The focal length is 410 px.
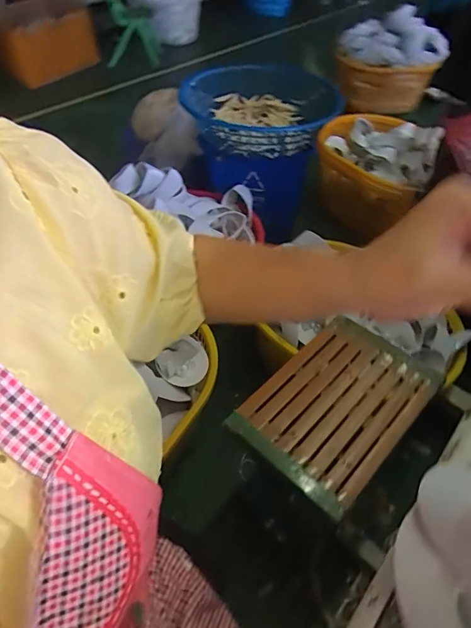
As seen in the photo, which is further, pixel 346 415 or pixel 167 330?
pixel 346 415

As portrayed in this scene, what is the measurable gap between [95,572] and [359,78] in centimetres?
241.0

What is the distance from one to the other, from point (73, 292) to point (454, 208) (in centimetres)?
19.6

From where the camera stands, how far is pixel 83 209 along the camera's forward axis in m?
0.235

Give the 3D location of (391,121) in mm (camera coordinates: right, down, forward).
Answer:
(610, -750, 1613)

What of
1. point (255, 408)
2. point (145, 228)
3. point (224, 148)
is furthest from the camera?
point (224, 148)

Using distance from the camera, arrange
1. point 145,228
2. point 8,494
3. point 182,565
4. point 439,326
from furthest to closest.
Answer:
point 439,326 > point 182,565 > point 145,228 > point 8,494

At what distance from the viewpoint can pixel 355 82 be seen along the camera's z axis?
6.956 feet

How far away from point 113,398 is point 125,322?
0.051 m

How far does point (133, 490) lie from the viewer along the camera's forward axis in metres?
0.238

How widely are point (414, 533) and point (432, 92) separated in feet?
8.226

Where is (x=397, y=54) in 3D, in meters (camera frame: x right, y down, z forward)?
(0.776, -1.242, 1.980)

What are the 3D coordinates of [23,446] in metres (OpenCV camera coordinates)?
(-0.098, 0.061, 0.192)

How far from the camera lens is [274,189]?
1.453m

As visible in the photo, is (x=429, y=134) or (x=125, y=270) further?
(x=429, y=134)

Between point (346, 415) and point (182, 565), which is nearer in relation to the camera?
point (182, 565)

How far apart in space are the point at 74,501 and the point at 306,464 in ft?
1.681

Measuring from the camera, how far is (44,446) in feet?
0.651

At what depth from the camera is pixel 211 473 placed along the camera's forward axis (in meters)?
1.126

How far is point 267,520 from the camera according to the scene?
102.5 centimetres

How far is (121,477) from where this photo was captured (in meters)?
0.233

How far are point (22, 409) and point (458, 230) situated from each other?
0.223m

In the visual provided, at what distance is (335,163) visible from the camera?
150.3 centimetres
